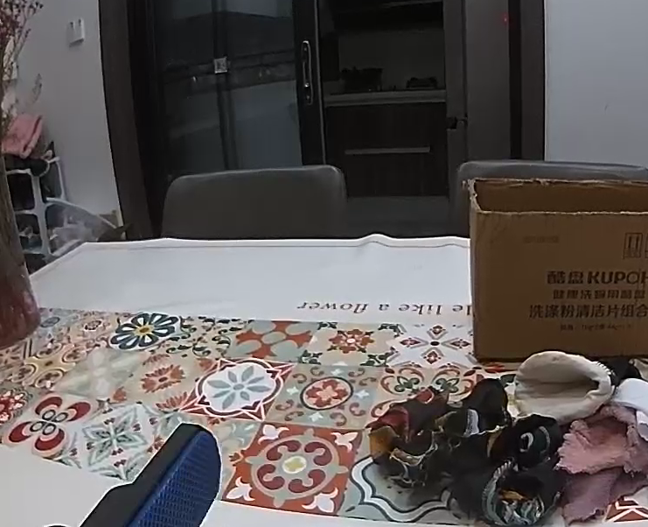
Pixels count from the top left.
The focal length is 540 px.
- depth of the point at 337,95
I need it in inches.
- I'd say 141 inches.
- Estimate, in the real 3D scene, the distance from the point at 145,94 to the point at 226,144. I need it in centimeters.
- They're about 40 centimeters apart.
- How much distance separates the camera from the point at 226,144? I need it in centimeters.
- 196 centimeters.
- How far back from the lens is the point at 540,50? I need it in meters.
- Roughly 1.40 meters.
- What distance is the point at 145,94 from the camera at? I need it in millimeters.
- Its depth is about 1962 millimeters.
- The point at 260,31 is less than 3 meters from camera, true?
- yes
